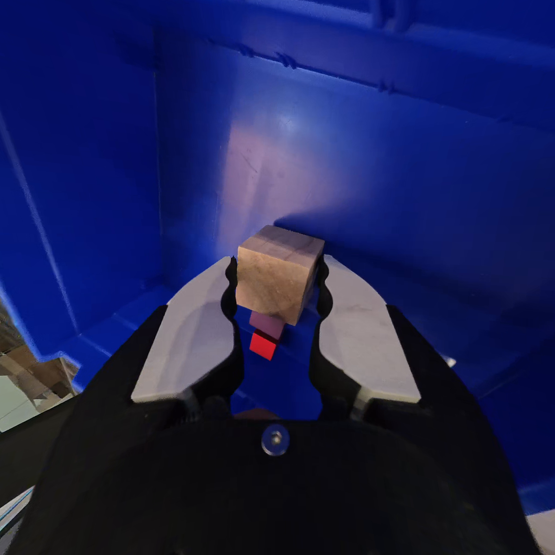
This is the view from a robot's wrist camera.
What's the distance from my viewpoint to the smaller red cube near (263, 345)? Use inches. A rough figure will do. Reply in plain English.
The smaller red cube near (263, 345) lies at roughly 7 in from the camera.

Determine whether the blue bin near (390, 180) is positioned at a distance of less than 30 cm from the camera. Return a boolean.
true

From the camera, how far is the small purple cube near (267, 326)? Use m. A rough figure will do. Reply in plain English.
Measured from the camera, the small purple cube near (267, 326) is 0.16 m away.

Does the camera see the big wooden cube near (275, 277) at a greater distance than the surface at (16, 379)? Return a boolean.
false

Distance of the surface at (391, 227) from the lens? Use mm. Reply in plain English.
In this image, the depth of the surface at (391, 227) is roughly 126 mm.

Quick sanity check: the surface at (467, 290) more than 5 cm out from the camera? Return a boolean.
true

